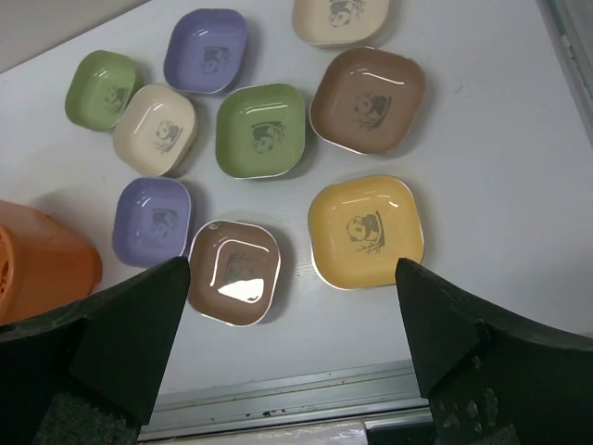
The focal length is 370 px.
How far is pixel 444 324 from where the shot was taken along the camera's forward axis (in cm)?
9.8

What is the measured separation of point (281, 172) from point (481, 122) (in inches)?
11.00

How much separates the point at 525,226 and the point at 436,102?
20.0cm

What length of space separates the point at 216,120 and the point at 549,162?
0.463 metres

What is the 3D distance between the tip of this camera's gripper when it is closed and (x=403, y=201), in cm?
37.0

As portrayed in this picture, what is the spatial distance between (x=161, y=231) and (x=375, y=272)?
1.162 ft

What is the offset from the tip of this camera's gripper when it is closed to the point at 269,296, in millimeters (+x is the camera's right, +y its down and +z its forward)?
(-46, 91, 376)

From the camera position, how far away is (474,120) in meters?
0.480

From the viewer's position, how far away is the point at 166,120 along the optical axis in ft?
2.062

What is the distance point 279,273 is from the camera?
532 millimetres

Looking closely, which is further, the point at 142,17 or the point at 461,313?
the point at 142,17

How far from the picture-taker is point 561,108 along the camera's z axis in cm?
45.1

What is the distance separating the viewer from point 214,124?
0.598m

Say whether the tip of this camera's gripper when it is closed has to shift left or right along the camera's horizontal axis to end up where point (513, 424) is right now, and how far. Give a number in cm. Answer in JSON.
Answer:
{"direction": "right", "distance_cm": 4.6}

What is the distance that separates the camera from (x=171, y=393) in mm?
559

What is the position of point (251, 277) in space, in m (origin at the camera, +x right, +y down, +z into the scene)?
(-0.079, 0.086, 0.543)

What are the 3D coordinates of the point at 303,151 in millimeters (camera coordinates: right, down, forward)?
(-2, -97, 516)

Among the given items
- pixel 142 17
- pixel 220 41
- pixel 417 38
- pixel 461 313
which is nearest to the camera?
pixel 461 313

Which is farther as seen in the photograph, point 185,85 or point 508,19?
point 185,85

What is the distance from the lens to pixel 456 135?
1.589 ft

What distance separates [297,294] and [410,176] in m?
0.228

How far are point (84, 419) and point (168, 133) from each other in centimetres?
60.6

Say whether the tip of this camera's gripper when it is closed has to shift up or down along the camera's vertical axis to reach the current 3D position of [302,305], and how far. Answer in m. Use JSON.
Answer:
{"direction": "down", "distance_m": 0.102}

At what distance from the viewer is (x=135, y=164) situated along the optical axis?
0.633 metres

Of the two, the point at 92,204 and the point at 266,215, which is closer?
the point at 266,215

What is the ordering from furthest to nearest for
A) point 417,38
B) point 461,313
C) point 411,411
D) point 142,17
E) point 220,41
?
point 142,17 > point 220,41 > point 417,38 > point 411,411 > point 461,313

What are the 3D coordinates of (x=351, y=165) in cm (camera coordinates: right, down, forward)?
(6.7, -7.8, 52.2)
